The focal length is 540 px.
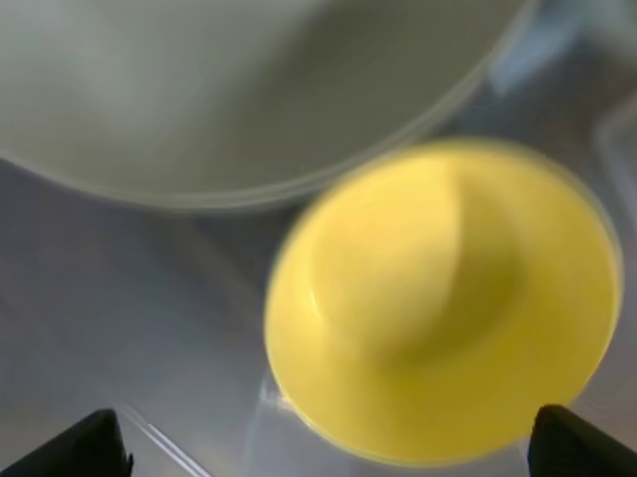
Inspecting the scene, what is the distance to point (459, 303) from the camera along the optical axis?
9.38 inches

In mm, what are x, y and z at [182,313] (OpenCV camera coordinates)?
(-64, 35, 257)

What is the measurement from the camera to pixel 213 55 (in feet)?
0.62

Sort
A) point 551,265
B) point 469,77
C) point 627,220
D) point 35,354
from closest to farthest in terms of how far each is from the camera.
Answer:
point 469,77 < point 551,265 < point 627,220 < point 35,354

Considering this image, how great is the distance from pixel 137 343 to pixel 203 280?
0.05m

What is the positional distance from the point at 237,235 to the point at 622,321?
0.19 metres

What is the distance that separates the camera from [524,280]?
22.9 centimetres

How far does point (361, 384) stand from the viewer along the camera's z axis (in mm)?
236

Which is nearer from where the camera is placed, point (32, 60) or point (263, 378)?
point (32, 60)

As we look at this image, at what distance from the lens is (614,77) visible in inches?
8.53

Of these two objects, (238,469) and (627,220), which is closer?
(627,220)

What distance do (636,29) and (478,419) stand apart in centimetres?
17.2

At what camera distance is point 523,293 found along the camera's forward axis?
9.08 inches

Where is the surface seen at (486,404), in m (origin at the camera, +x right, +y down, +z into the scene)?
(0.073, 0.072, 0.231)

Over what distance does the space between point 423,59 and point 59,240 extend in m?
0.18

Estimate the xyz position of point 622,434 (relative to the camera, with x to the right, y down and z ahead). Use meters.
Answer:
(0.169, 0.109, 0.291)

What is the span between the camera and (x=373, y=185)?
21.6 cm

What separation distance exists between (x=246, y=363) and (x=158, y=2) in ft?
0.55

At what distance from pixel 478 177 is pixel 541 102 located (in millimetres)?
45

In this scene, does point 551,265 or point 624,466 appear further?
point 551,265

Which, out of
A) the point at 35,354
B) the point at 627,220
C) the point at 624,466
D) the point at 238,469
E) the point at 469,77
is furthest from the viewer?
the point at 238,469

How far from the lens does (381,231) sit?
0.23 m

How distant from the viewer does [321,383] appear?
0.739 feet
